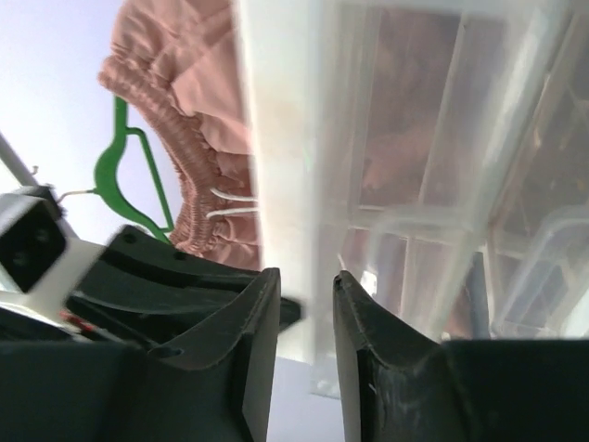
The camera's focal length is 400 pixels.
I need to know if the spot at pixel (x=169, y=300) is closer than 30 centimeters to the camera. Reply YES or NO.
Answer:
YES.
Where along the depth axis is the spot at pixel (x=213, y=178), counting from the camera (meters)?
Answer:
0.430 meters.
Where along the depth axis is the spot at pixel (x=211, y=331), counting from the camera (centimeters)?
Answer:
8.6 centimeters.
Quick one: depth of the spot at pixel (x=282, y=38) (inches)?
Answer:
5.7 inches.
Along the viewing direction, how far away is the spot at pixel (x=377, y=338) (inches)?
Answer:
3.2 inches.
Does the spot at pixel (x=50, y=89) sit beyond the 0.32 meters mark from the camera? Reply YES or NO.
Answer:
YES.
